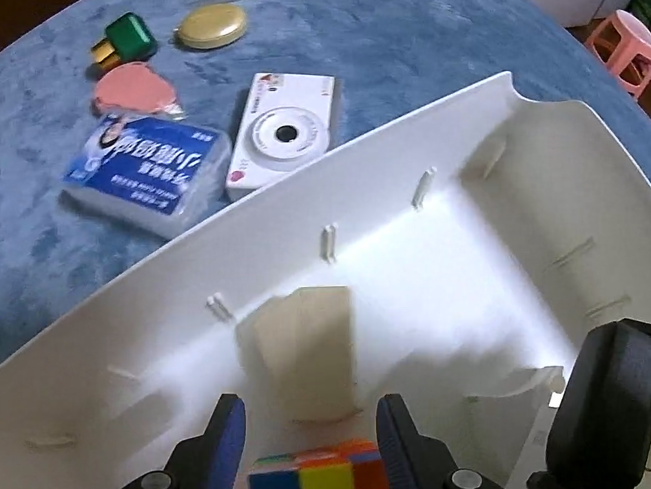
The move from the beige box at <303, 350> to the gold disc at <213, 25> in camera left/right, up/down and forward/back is 68 mm left, 227 mm up and 69 mm forward.
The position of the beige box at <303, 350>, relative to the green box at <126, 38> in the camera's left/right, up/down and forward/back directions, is 128 mm right, 209 mm down and 47 mm back.
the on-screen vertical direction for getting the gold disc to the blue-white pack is down
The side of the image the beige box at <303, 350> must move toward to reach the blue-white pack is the left.
